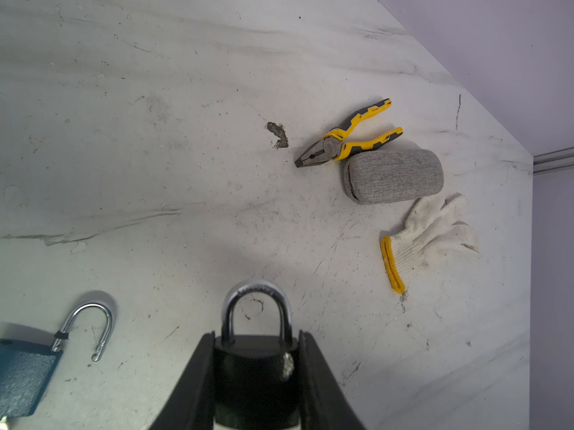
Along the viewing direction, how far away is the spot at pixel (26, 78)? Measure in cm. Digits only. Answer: 15.6
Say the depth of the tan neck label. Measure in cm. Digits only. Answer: not in frame
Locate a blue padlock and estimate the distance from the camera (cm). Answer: (8, 380), 13.0cm
